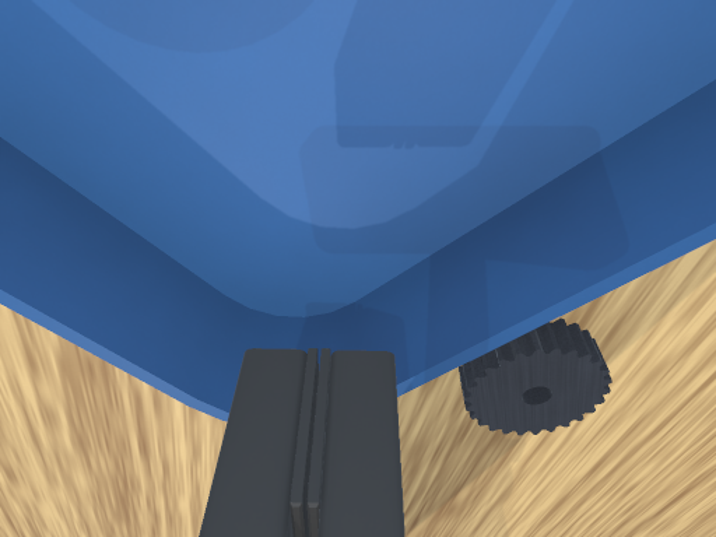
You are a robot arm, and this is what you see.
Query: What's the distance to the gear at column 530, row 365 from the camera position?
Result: Roughly 176 mm from the viewpoint.
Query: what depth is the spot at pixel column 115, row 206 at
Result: I'd estimate 147 mm.
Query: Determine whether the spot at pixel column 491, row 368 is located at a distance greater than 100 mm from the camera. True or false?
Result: True
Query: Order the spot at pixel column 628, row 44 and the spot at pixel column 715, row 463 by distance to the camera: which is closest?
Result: I'd say the spot at pixel column 628, row 44.
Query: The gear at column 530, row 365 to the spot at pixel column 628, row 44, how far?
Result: ~100 mm
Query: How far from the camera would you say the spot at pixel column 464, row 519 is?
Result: That's 282 mm.
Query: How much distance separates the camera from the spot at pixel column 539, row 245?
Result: About 131 mm from the camera.
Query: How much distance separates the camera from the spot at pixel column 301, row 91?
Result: The spot at pixel column 301, row 91 sits about 126 mm away.
